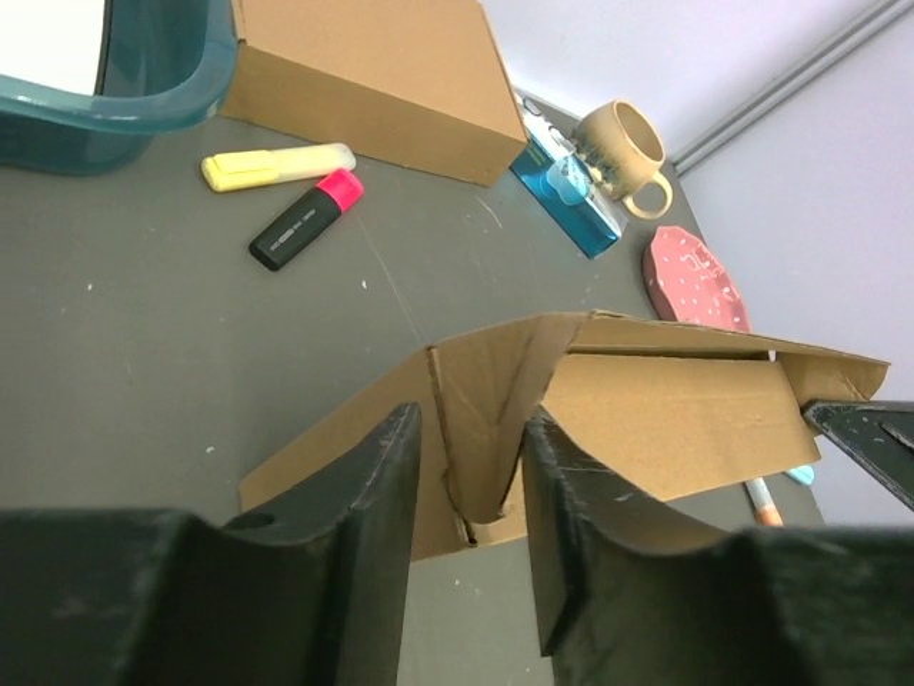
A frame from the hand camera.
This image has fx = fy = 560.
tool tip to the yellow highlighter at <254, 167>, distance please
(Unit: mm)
293
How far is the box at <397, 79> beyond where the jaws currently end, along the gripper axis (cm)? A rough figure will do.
35
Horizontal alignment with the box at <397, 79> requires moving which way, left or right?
left
